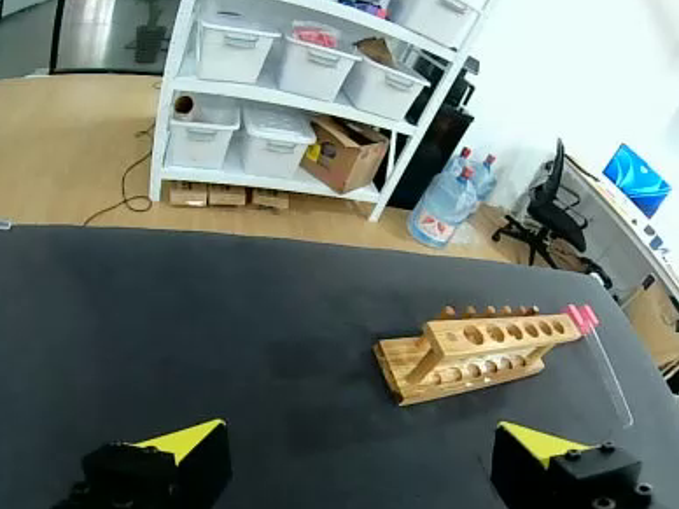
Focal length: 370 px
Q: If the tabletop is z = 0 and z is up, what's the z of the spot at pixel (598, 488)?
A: 23 cm
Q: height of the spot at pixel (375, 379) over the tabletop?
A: 0 cm
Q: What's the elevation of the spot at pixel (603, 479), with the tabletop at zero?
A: 23 cm
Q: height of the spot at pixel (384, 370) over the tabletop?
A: 0 cm
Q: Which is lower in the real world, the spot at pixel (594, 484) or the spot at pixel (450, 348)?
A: the spot at pixel (450, 348)
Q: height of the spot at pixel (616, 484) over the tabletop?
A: 23 cm
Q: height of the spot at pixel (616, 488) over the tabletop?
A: 23 cm
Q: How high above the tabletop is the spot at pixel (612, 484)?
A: 23 cm
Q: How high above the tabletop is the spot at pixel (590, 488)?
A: 23 cm
